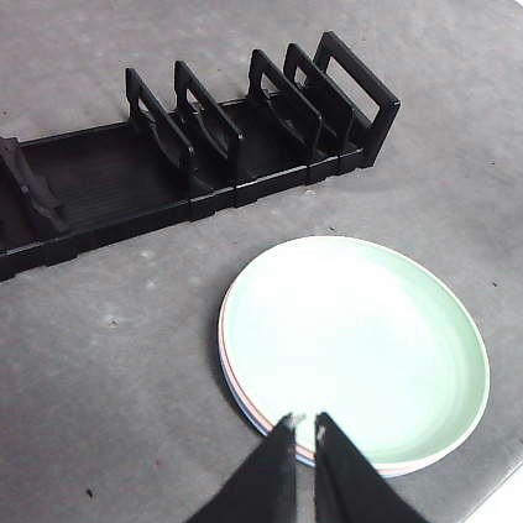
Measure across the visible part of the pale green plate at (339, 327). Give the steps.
Real size ≈ 21.3 cm
Edges: (219, 332), (487, 375)
Size in pixels = √((487 − 219)² + (375 − 332)²) = 271 px
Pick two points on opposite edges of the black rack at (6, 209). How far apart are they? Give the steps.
Real size ≈ 13.2 cm
Edges: (128, 70), (176, 223)
Size in pixels = √((176 − 128)² + (223 − 70)²) = 160 px
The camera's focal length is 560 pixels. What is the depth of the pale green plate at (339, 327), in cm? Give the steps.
Depth = focal length × real size ÷ size in pixels = 560 × 21.3 ÷ 271 = 44.0 cm
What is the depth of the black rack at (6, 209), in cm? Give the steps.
Depth = focal length × real size ÷ size in pixels = 560 × 13.2 ÷ 160 = 46.2 cm
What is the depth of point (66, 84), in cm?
54.8
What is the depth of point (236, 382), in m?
0.386
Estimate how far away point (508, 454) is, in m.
0.438
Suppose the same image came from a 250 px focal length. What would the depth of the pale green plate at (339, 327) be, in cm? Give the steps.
Depth = focal length × real size ÷ size in pixels = 250 × 21.3 ÷ 271 = 19.6 cm
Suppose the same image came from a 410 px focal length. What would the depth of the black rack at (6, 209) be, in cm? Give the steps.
Depth = focal length × real size ÷ size in pixels = 410 × 13.2 ÷ 160 = 33.8 cm
